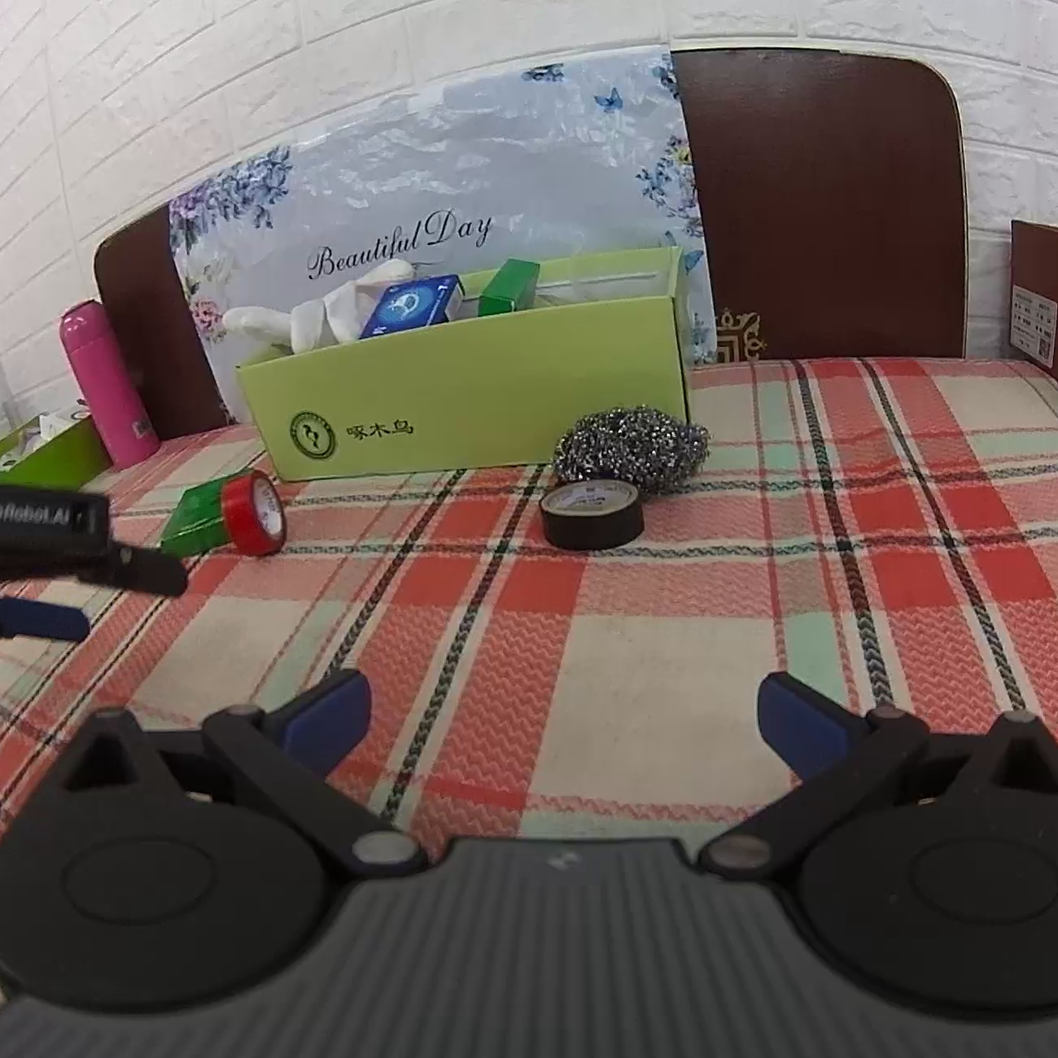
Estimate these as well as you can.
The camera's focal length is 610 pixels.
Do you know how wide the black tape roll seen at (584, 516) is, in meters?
0.044
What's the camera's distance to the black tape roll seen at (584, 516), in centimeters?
26.2
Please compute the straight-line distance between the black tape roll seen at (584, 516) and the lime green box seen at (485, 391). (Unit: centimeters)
10.3
